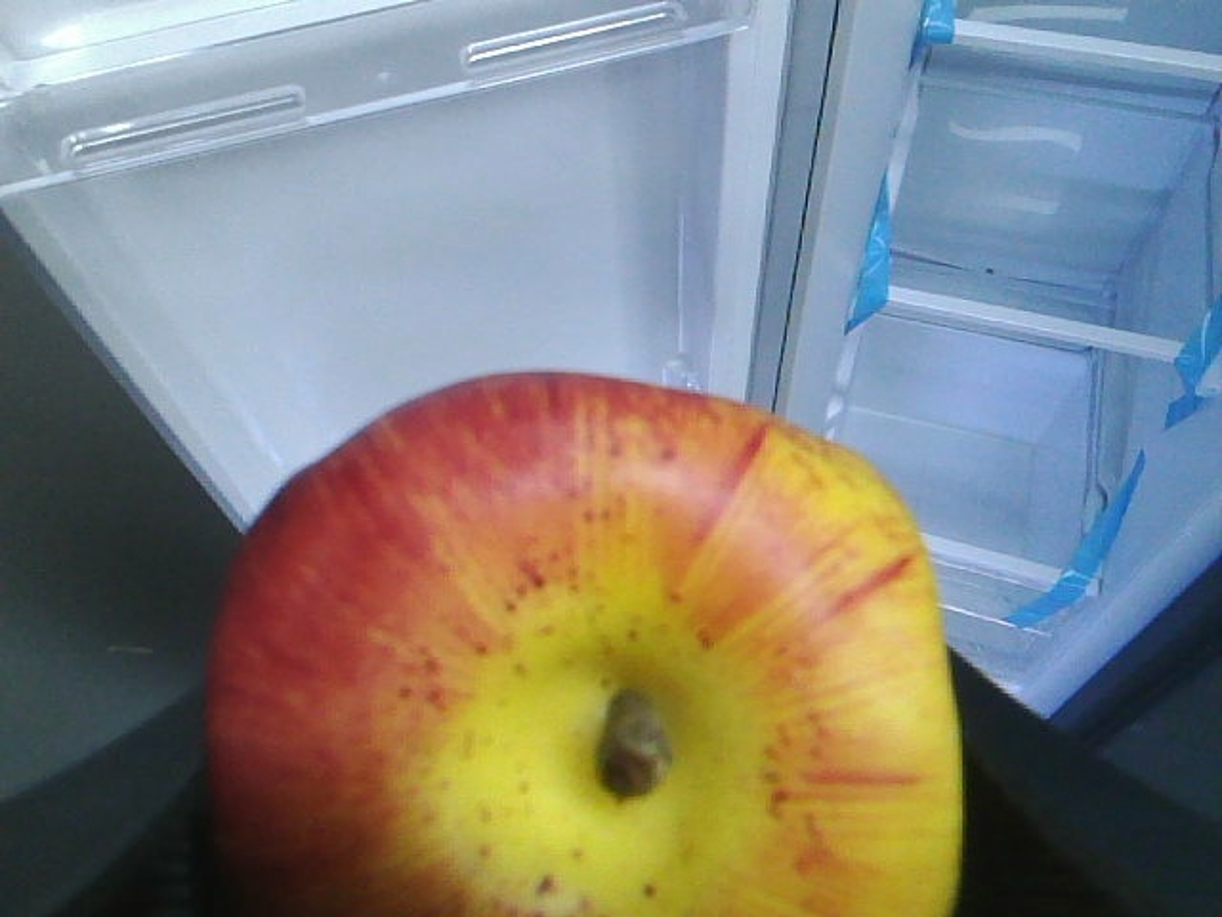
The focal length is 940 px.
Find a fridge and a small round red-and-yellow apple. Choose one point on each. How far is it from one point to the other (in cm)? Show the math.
Fridge: pixel (913, 228), depth ≈ 118.8 cm
Small round red-and-yellow apple: pixel (579, 644), depth ≈ 8.1 cm
Offset in the image plane ≈ 47.2 cm
Depth offset = 118.8 − 8.1 = 110.7 cm
Distance = √(offset in the image plane² + depth offset²) = √(47.2² + 110.7²) = 120.3 cm
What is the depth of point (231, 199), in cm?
41.9
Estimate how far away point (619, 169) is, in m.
0.473
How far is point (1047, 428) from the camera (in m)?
1.216
